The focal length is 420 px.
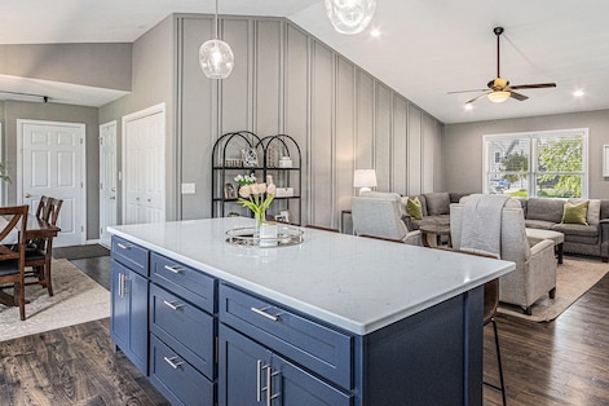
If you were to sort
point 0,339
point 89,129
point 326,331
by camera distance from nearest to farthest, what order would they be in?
point 326,331 < point 0,339 < point 89,129

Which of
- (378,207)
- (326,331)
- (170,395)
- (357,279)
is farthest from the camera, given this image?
(378,207)

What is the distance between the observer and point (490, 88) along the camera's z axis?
472 centimetres

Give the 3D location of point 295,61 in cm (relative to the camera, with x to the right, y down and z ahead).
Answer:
(-12, -196, 570)

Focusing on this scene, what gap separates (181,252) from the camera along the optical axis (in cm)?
208

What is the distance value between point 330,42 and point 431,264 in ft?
16.0

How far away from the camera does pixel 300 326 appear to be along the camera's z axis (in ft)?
4.49

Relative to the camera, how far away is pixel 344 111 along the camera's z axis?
643 centimetres

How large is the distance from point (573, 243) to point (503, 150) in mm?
2271

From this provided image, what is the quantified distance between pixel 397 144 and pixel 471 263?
5.84 meters

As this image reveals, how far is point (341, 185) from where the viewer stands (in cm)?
644

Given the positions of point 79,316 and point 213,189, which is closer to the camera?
point 79,316

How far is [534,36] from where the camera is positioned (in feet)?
15.7

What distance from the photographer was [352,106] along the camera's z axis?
21.5 feet

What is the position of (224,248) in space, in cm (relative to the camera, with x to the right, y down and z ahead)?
(-40, 23, 217)

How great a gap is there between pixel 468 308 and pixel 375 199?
3246mm

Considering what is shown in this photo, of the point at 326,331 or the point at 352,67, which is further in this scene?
the point at 352,67

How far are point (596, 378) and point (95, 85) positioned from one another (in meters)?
6.08

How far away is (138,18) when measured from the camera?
4900mm

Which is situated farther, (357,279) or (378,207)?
(378,207)

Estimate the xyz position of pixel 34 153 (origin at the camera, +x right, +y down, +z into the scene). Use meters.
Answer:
(-4.17, -0.79, 6.77)

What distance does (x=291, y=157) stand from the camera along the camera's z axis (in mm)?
5782

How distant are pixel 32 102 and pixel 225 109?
3.52 metres
